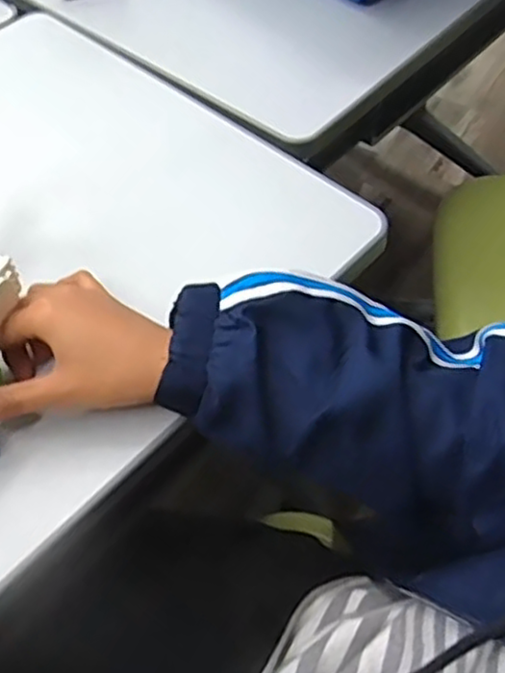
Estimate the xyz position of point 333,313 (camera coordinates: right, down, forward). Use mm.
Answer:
(53, -15, 445)

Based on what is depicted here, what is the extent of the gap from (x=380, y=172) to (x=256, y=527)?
916 millimetres

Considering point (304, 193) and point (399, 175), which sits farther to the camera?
point (399, 175)

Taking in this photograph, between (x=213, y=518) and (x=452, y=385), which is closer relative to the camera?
(x=452, y=385)

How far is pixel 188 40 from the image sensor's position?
744mm

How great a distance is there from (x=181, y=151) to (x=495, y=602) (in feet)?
1.51

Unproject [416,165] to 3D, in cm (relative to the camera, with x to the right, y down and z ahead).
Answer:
(33.5, -34.7, 135.3)

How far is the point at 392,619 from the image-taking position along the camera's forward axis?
42.7cm

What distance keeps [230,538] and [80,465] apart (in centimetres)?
23.3

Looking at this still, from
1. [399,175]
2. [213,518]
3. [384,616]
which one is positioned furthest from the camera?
[399,175]

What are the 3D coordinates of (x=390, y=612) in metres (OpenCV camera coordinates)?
(0.083, 0.164, 0.439)

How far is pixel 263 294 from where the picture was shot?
44.1 cm

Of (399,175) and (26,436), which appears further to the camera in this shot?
(399,175)

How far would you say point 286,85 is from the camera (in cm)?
74.5

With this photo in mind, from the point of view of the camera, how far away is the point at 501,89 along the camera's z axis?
65.66 inches

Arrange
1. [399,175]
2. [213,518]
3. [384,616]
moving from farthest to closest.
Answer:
[399,175] → [213,518] → [384,616]

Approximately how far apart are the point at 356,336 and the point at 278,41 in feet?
1.38

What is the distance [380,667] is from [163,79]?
0.51m

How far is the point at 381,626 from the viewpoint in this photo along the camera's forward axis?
1.419 ft

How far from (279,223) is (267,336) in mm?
206

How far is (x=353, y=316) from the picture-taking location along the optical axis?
1.486ft

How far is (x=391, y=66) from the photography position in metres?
0.72

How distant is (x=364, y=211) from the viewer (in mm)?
535
